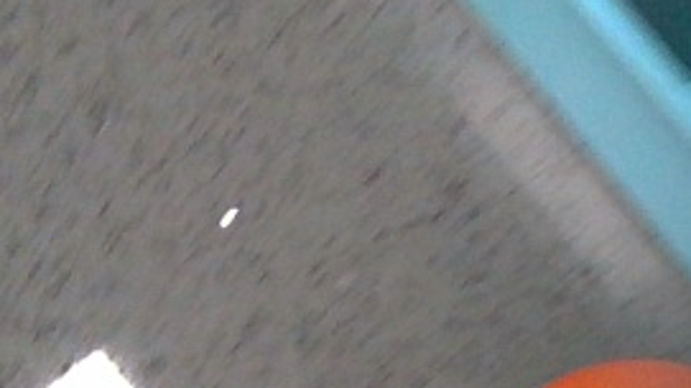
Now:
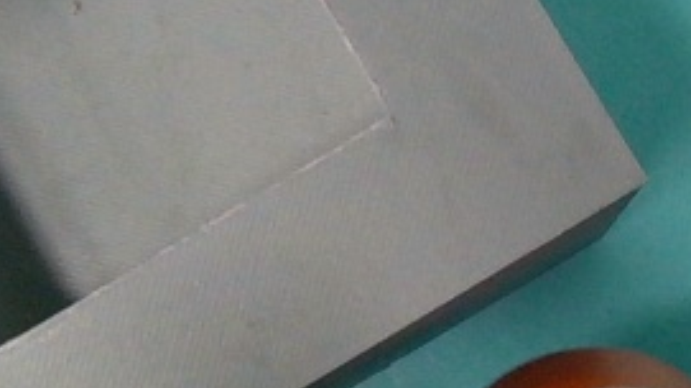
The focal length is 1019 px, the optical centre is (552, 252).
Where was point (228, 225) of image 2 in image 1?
out of view
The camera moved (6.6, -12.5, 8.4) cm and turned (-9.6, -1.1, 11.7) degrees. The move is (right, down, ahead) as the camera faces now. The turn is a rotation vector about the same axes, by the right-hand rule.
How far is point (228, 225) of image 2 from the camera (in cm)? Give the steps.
In image 1: out of view, so can't triangulate
Depth ≈ 10.1 cm
